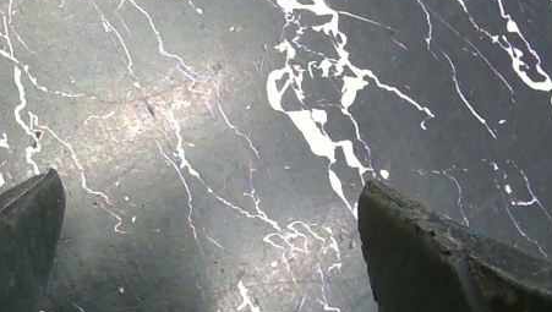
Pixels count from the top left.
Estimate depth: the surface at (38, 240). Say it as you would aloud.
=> twelve centimetres
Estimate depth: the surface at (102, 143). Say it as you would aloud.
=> twenty-two centimetres
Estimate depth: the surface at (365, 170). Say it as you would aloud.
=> twenty-seven centimetres
